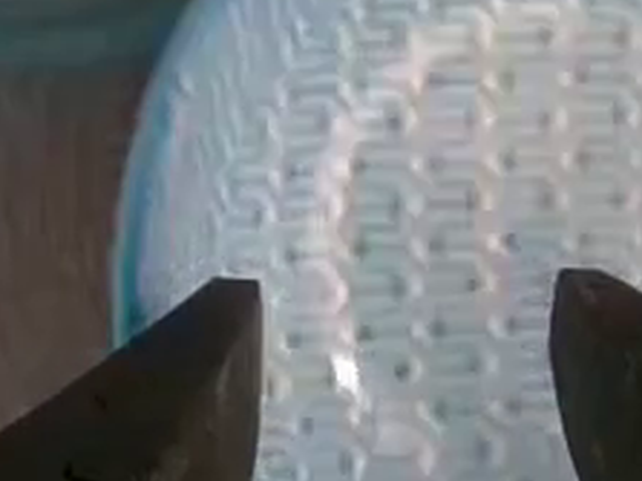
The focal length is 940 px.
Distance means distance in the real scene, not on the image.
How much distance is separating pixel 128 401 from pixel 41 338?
0.297 feet

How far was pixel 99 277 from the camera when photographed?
0.16m

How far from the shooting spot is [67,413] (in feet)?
0.23

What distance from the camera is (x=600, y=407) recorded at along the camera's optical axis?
0.310ft

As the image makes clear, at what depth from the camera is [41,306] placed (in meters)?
0.16

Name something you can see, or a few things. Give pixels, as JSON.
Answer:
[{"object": "small light-blue bowl", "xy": [626, 159]}]

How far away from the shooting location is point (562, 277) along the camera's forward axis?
0.348 ft

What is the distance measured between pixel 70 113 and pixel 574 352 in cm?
9.2

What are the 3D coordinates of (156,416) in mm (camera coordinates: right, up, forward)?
(-12, -13, 71)

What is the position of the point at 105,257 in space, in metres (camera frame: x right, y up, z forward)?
(-0.036, -0.003, 0.157)

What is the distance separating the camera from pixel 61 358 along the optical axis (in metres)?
0.16

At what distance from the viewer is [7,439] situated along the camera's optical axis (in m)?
0.07

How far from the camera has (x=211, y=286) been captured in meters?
0.10
